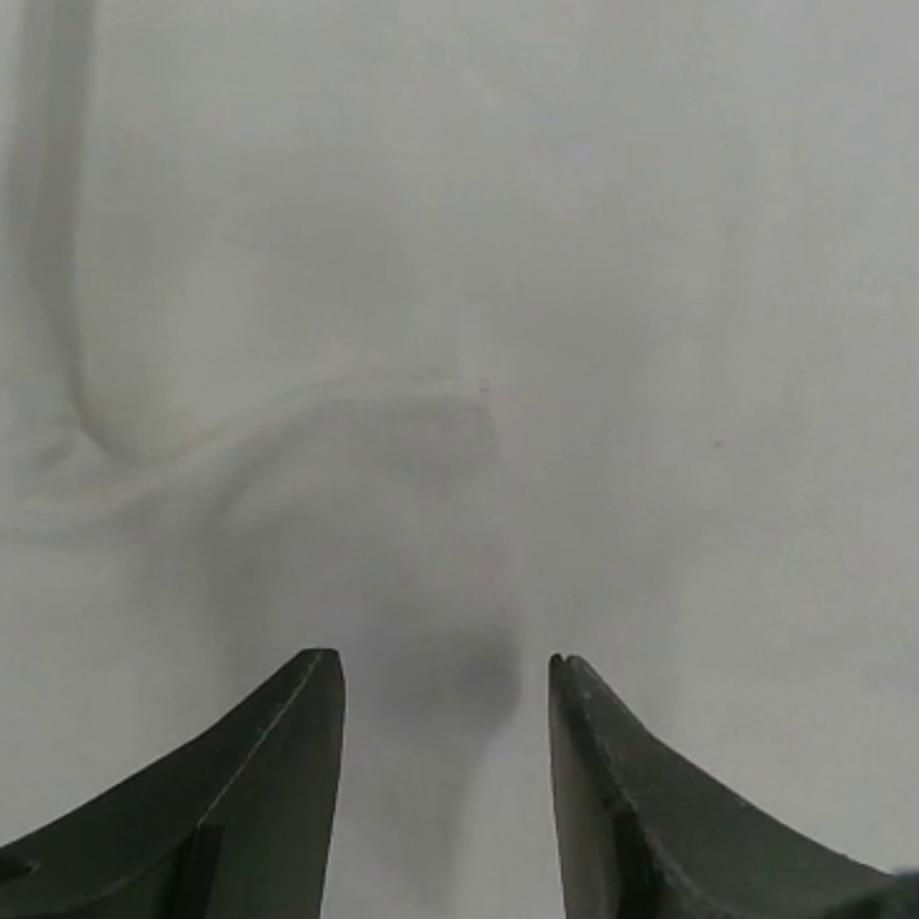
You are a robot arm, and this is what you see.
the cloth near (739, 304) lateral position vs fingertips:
Right 5 cm
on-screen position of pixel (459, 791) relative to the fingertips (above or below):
Below
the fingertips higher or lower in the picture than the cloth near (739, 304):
Lower
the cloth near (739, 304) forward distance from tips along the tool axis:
6 cm
